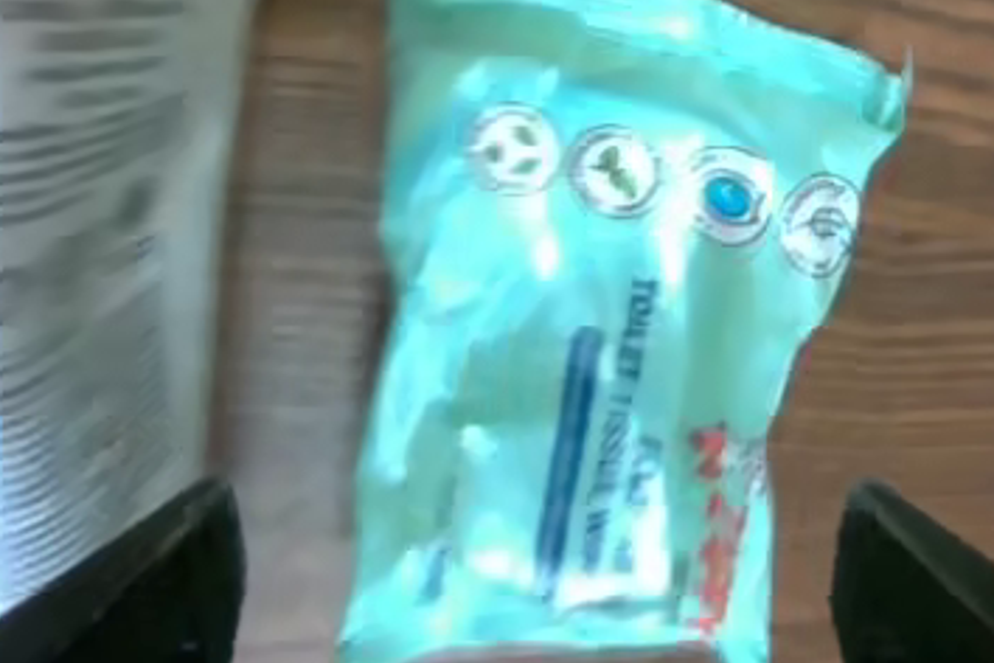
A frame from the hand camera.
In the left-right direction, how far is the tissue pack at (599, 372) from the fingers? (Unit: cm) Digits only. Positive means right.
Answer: 0.9
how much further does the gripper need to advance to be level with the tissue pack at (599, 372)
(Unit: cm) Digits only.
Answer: 3.8
